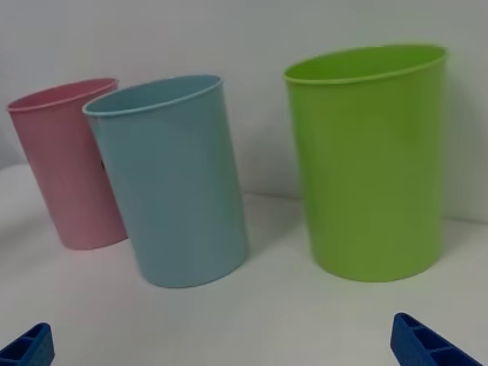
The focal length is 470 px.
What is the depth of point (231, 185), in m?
0.530
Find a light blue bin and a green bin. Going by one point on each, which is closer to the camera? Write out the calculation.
Light blue bin: at (172, 180), depth ≈ 48.8 cm
Green bin: at (372, 164), depth ≈ 41.6 cm
Comparison: 41.6 < 48.8
Closer: green bin
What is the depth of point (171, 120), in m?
0.457
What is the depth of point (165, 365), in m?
0.446
